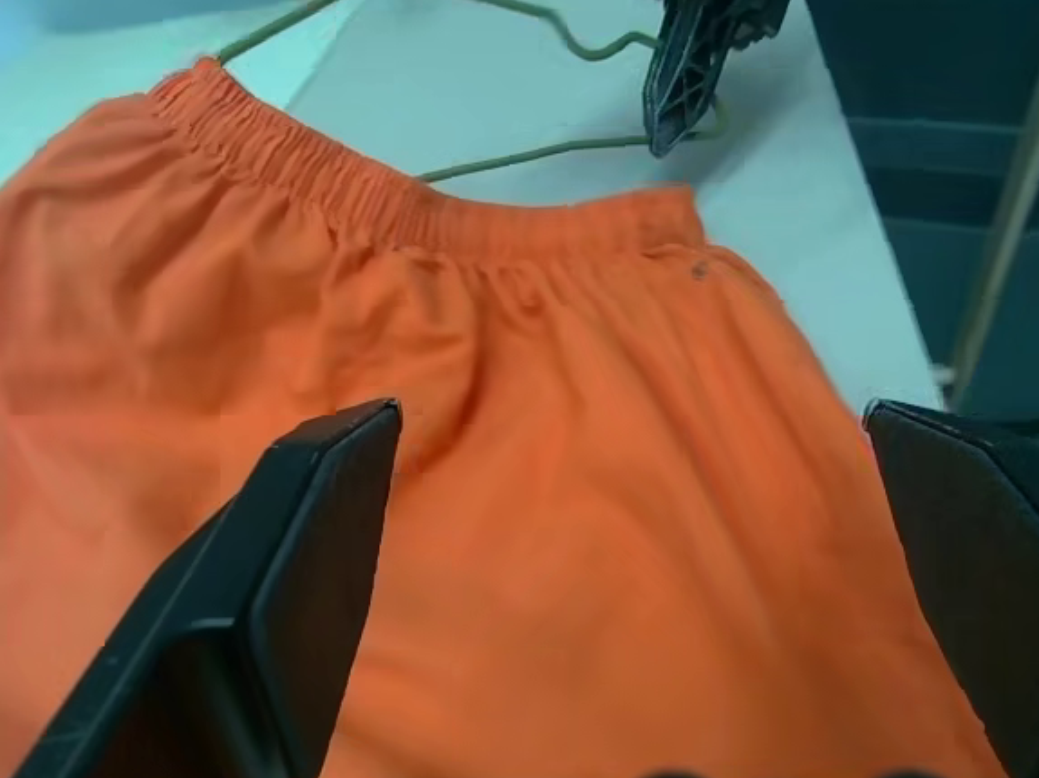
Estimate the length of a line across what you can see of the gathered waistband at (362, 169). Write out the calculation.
Real size ≈ 20.0 cm
Opposite edges: (156, 114), (651, 248)
Size in pixels = √((651 − 156)² + (248 − 114)²) = 513 px
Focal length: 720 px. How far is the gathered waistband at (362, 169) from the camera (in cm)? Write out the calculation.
Depth = focal length × real size / size in pixels = 720 × 20.0 / 513 = 28.1 cm
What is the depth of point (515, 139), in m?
0.406
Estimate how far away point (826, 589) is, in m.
0.187
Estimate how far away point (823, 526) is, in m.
0.197
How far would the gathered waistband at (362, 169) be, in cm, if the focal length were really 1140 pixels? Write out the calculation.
Depth = focal length × real size / size in pixels = 1140 × 20.0 / 513 = 44.4 cm
